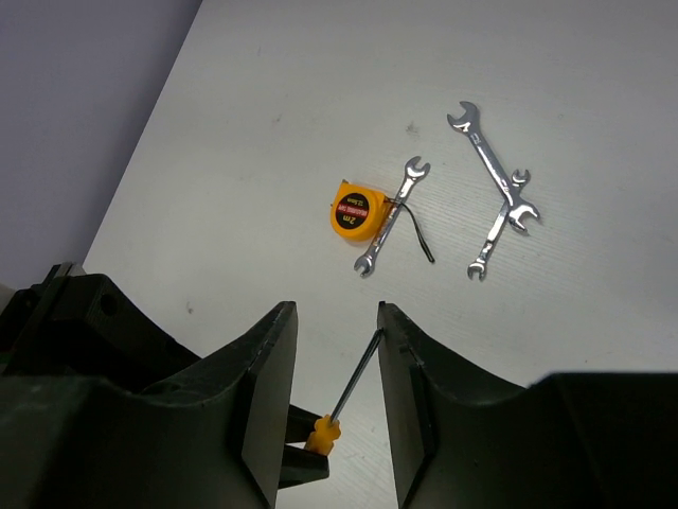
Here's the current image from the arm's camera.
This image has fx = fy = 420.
what depth is pixel 73,403 at
[mm] Number only. -> 34
Range to pixel 94,232 in mm? Number only. -> 740
Pixel 270,50 and pixel 73,403: distance in mm? Number only. -> 634
Determine whether pixel 315,322 is positioned farther from the camera than pixel 672,327. -> yep
Of the two, pixel 646,170 and pixel 270,50, which one is farther back? -> pixel 270,50
What distance separates pixel 514,319 from the camera in mm? Number only. -> 349
Please determine how far apart pixel 672,327 and pixel 646,170 are. [mm] Number only. -> 123
